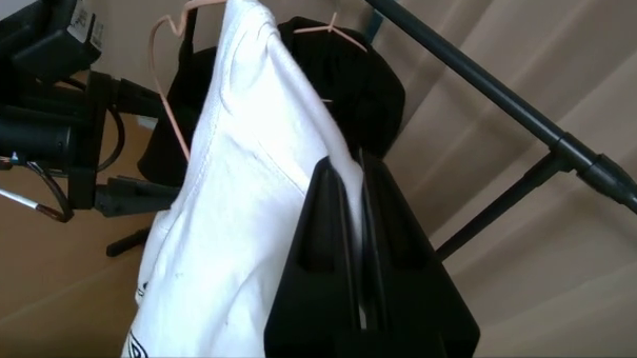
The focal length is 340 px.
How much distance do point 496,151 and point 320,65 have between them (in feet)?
1.222

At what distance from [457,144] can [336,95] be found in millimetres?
272

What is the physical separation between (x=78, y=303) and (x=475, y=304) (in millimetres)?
1212

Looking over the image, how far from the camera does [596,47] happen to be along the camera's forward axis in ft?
1.527

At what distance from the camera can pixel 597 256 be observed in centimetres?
58.2

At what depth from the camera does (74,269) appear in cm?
116.1

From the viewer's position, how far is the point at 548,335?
2.413ft

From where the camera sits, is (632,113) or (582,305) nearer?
(632,113)

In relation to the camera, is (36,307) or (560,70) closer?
(560,70)

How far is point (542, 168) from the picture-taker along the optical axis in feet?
1.278

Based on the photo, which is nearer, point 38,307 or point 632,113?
point 632,113

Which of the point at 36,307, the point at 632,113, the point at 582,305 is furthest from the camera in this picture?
the point at 36,307

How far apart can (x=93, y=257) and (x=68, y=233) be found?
0.130 meters

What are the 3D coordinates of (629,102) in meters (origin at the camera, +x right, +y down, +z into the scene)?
(0.439, -0.108, 0.464)

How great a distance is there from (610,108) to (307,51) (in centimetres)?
48.5

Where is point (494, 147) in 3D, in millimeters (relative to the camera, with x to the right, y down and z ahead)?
(338, -59, 640)

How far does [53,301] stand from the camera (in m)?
1.078

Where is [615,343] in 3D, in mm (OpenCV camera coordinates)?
(559, 310, 619)

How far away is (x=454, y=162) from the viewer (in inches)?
28.40

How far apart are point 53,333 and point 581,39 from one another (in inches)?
57.83

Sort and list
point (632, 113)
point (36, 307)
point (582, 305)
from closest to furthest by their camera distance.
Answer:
point (632, 113), point (582, 305), point (36, 307)

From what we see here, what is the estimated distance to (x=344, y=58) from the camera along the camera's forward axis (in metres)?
0.633

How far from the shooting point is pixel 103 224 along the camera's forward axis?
1.283 metres
